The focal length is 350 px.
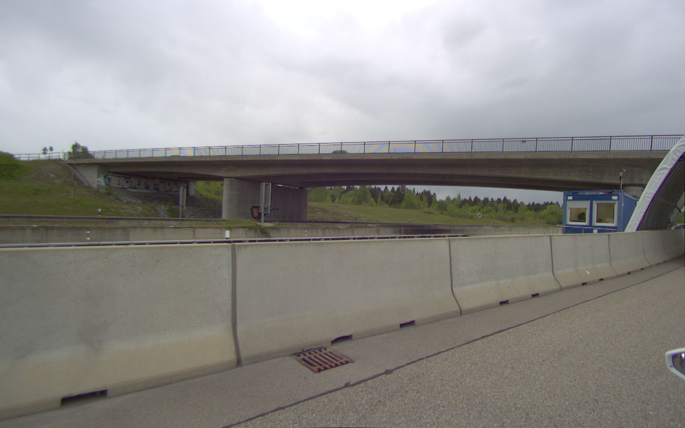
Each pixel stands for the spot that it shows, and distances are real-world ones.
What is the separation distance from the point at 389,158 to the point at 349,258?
1178 inches

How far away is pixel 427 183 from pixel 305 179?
1556 centimetres

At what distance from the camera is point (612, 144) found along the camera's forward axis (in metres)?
27.0

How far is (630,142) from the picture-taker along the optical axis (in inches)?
1043

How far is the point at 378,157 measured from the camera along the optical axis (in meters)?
34.0

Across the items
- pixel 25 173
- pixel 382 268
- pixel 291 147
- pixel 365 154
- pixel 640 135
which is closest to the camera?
pixel 382 268

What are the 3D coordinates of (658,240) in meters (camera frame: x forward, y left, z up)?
(13.81, -12.34, -0.92)

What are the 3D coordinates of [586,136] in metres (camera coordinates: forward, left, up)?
(27.60, -18.96, 6.03)

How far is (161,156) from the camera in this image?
45921 millimetres

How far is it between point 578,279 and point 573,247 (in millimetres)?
715

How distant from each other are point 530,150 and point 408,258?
28.7m

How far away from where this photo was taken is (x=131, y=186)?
181 feet

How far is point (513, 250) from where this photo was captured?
6813 mm

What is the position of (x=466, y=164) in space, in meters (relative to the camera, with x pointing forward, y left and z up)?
(32.77, -11.34, 4.67)

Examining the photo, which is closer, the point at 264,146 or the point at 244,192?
the point at 264,146

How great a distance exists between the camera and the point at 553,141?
93.4ft

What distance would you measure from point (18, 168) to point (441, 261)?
63543 mm

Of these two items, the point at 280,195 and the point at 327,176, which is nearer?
the point at 327,176

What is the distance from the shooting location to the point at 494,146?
30.1 m

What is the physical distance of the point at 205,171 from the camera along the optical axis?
4533 cm

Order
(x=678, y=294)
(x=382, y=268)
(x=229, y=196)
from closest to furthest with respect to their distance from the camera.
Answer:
(x=382, y=268), (x=678, y=294), (x=229, y=196)

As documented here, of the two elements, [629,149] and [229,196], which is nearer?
[629,149]

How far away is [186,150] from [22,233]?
30033 millimetres
